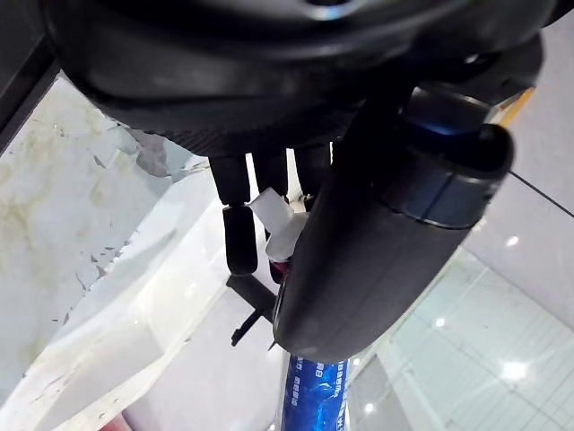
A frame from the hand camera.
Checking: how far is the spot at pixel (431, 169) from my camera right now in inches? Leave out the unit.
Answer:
1.8
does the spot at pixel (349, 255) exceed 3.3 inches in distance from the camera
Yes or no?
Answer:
No
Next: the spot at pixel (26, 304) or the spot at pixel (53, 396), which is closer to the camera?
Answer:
spot at pixel (26, 304)
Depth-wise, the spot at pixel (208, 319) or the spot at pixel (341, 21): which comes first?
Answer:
spot at pixel (341, 21)
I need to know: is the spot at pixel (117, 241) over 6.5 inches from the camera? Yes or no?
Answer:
Yes
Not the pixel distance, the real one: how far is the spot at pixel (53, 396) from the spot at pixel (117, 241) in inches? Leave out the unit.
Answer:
9.2
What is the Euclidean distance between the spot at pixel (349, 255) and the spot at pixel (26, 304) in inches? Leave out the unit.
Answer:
11.4
